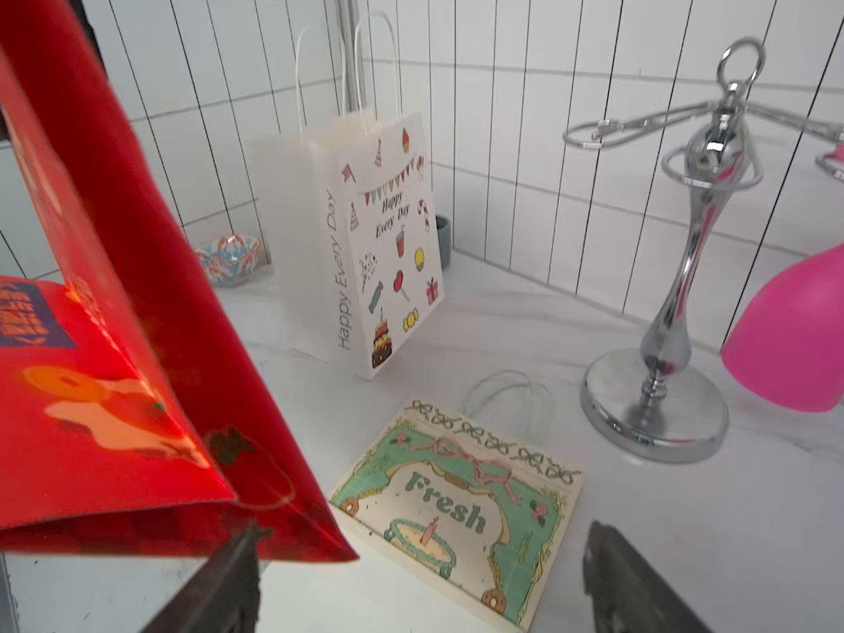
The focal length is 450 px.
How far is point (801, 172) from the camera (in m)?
0.468
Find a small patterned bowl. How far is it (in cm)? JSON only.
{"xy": [230, 257], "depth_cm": 78.2}
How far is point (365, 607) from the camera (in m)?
0.350
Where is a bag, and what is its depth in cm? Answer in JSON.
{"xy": [346, 176], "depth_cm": 45.3}
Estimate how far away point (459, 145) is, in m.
0.782
